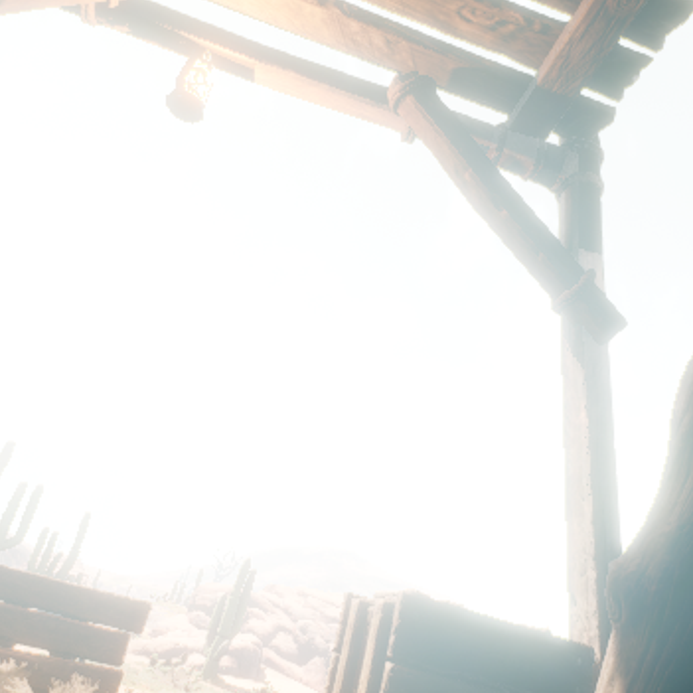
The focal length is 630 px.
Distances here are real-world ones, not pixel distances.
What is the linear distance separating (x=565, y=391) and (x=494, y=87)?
7.04ft

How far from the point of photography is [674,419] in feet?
8.13

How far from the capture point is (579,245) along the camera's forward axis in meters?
4.16

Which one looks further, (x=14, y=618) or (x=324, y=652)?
(x=324, y=652)

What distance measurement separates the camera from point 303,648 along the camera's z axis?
29.0 meters

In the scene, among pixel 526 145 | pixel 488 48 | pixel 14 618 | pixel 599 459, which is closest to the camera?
pixel 599 459

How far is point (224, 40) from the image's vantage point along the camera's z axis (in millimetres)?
4298

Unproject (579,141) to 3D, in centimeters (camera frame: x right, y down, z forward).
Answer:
(166, -145, 454)

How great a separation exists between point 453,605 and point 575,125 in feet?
11.2

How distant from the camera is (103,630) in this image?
12.7 feet

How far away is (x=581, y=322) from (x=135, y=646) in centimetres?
2264

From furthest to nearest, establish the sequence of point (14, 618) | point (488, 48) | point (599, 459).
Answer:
point (488, 48)
point (14, 618)
point (599, 459)

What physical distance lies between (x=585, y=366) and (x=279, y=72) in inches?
109

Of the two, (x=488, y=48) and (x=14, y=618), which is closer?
(x=14, y=618)

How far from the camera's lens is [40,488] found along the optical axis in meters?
21.7

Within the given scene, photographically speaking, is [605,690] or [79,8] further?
[79,8]

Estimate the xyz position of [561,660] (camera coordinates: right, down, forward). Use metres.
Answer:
(1.02, 1.49, 2.90)

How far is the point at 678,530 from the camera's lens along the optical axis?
2.31 metres

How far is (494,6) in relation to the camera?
393cm

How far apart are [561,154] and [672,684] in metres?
3.45

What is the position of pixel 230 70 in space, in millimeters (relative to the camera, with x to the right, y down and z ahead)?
(-783, -1857, 4384)

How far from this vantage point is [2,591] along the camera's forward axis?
12.6 feet

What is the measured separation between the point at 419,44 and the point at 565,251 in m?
1.69
